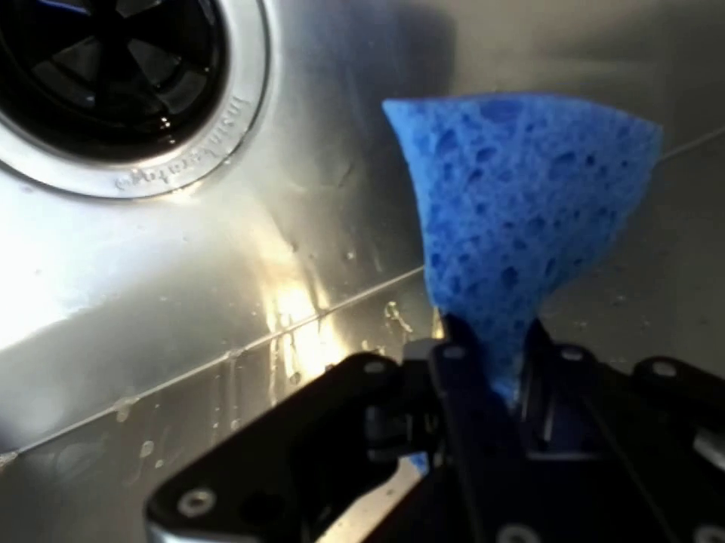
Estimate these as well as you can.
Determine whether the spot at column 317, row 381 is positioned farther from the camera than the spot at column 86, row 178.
No
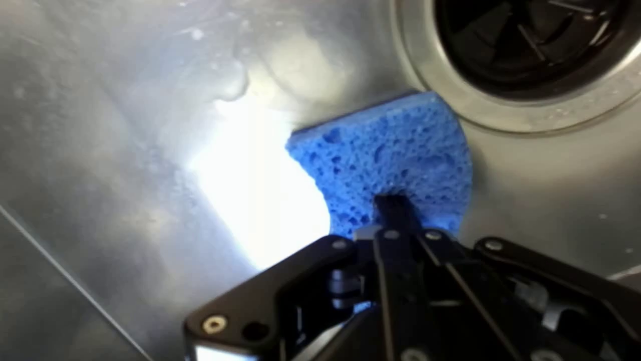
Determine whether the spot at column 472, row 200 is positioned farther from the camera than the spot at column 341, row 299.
Yes
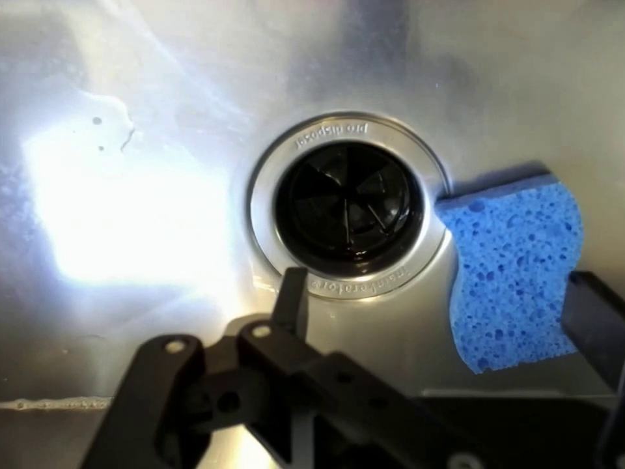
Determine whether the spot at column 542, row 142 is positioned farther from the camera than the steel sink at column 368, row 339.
No
